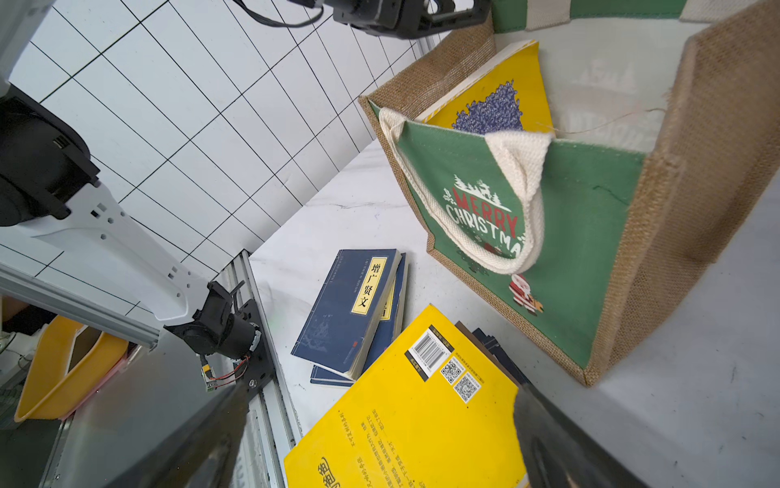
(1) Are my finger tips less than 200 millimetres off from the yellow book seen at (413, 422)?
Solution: yes
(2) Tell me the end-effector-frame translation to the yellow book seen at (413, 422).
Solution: right 28 millimetres, down 140 millimetres and forward 81 millimetres
